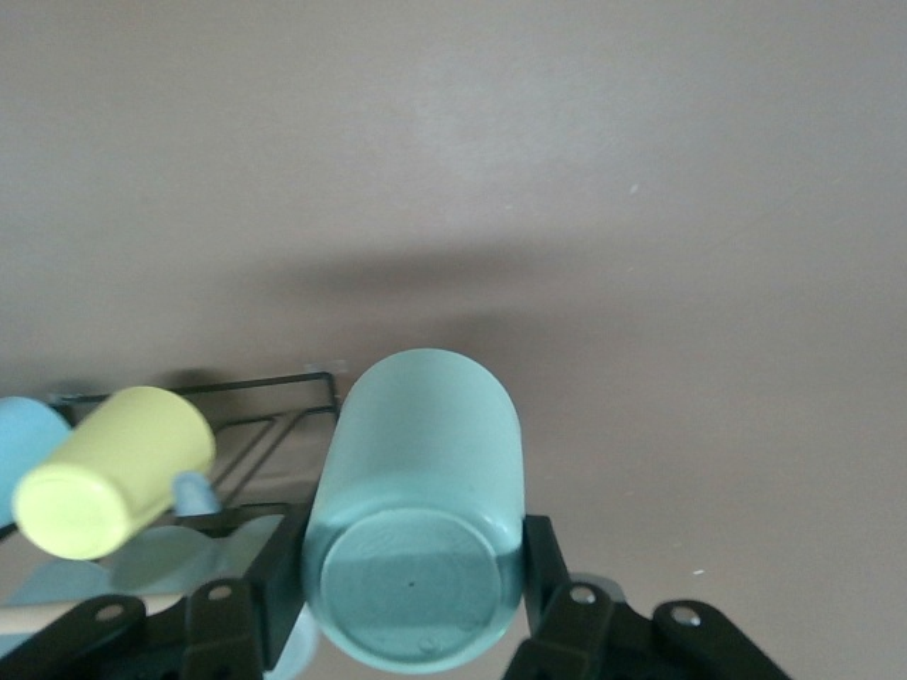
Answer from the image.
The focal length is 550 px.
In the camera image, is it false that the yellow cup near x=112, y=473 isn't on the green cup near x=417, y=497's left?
yes
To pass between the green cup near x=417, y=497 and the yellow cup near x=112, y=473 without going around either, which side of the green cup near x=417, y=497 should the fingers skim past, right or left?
left
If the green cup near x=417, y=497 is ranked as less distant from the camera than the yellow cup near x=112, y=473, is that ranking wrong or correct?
correct
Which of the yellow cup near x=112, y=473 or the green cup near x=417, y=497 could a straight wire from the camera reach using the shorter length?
the green cup
